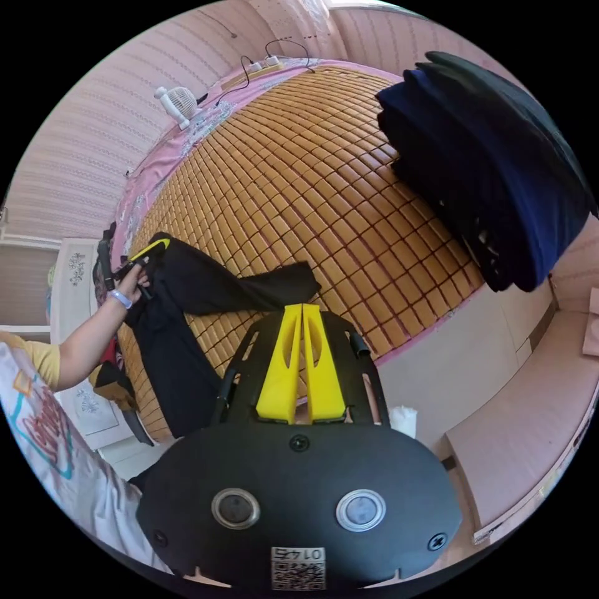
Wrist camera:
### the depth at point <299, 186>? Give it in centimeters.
34.7

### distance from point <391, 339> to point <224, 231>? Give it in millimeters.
468

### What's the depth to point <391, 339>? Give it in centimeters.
28.3

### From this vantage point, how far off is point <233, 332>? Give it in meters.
0.410

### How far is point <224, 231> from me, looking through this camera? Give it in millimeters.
425

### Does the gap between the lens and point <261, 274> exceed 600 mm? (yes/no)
No

